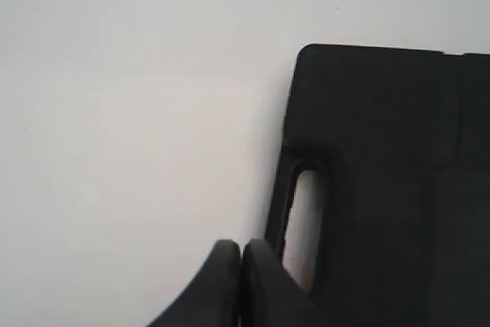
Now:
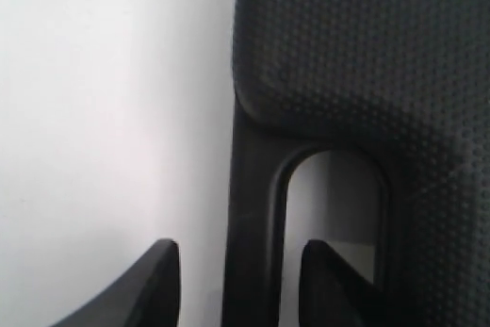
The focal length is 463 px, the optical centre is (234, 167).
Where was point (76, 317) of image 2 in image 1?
on the gripper
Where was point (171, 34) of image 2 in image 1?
[165, 94]
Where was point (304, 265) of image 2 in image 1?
on the gripper
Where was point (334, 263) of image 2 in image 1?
on the gripper
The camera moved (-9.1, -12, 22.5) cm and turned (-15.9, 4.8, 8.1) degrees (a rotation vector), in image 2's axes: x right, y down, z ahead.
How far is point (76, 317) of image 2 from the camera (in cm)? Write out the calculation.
Same point in image 1: it moves with the camera, so can't triangulate
Estimated depth ≈ 7.8 cm
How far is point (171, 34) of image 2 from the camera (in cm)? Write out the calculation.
Same point in image 1: (165, 94)
Lens distortion: small
With the camera's turn undone = (165, 94) rotated by (15.9, -4.8, -8.1) degrees = (96, -35)
Disparity in x = 96 - 171 = -75 px
Pixels from centre = 96 - 234 = -138 px
Depth = (focal length * move right - pixels from centre * move ahead) / disparity = (463 * (-9.1) - (-138) * 22.5) / (-75) = (-4213.3 - (-3105)) / (-75) = -1108.3 / (-75) = 14.8 cm
